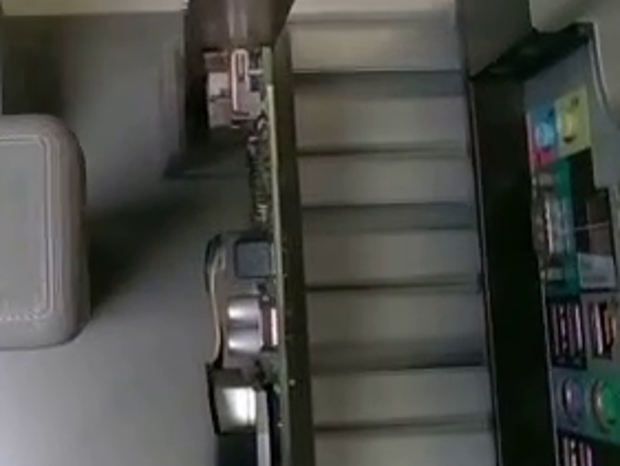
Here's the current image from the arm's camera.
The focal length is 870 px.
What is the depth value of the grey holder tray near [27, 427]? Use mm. ~231 millimetres
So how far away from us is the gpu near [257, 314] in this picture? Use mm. ~172 millimetres
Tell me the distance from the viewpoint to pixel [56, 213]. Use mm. ~101 millimetres
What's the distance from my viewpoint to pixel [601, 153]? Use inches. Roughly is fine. ~9 inches
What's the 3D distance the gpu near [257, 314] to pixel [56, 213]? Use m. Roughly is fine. ~0.08 metres
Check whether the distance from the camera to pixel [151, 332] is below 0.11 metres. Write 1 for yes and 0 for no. 0
